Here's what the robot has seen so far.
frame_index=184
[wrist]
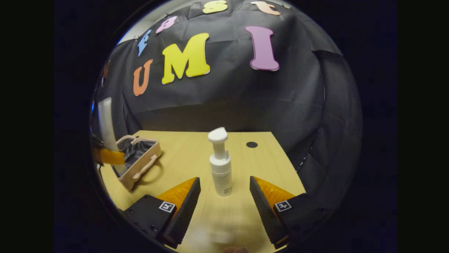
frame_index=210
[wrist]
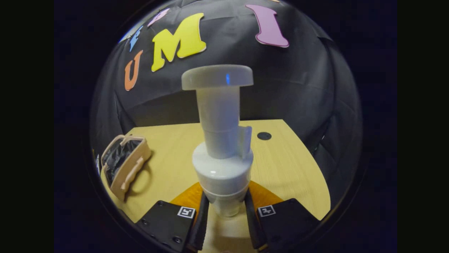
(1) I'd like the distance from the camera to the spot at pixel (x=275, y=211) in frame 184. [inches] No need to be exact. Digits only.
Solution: 2
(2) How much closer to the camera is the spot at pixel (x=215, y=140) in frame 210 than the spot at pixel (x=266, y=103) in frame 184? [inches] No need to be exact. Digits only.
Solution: 22
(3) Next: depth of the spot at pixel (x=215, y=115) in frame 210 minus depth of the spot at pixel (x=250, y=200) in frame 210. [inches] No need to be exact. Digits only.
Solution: -1
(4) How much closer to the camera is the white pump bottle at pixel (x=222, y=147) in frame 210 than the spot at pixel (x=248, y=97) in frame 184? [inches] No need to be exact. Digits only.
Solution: 22
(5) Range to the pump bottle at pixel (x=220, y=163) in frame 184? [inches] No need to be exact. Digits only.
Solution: 8
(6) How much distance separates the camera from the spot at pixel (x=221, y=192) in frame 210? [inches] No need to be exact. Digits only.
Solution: 3
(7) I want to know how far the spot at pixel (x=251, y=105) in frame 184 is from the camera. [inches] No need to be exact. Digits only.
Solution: 26
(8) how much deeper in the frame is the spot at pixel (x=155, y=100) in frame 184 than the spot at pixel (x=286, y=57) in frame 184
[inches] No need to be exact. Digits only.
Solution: 7
